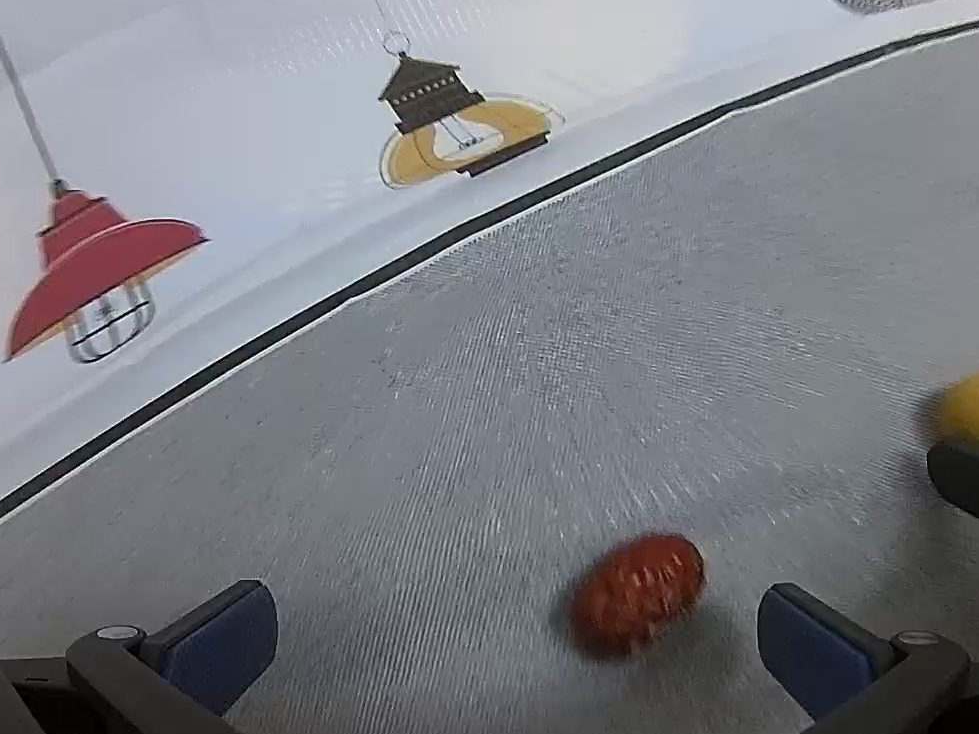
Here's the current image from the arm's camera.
Q1. What would you say the width of the red fruit is?
[A] 0.4 inches
[B] 1.6 inches
[C] 0.8 inches
[D] 0.2 inches
A1. C

Q2. Tell me how long the red fruit is, end to end.
[A] 0.7 inches
[B] 1.3 inches
A2. B

Q3. Where along the depth axis is the red fruit, counting from the camera?
[A] 1.8 inches
[B] 6.2 inches
[C] 3.3 inches
[D] 11.7 inches
A3. B

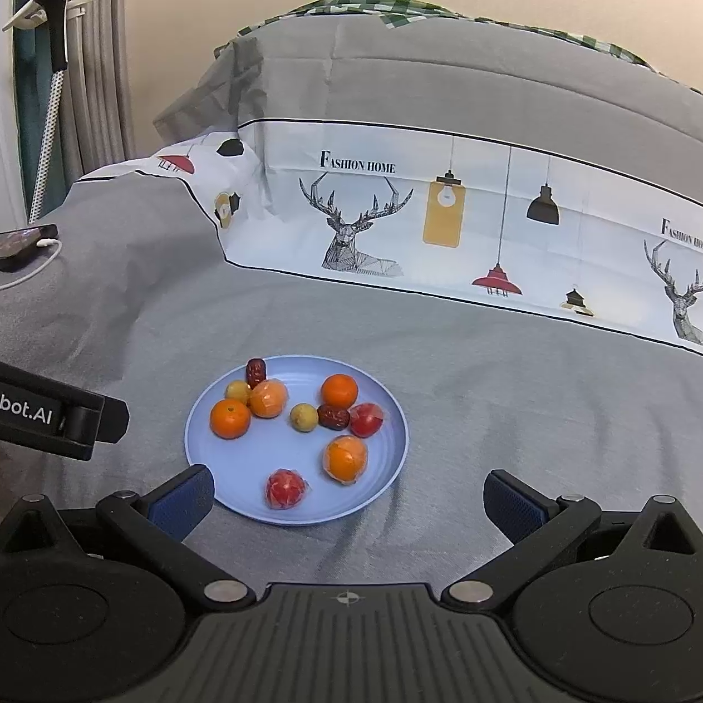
Q4. What would you say the width of the red plastic-wrapped fruit at [286, 488] is?
[A] 0.8 inches
[B] 1.3 inches
[C] 0.3 inches
[D] 0.5 inches
A4. B

Q5. Where along the depth axis is the red plastic-wrapped fruit at [286, 488], counting from the camera?
[A] 6.7 inches
[B] 12.3 inches
A5. B

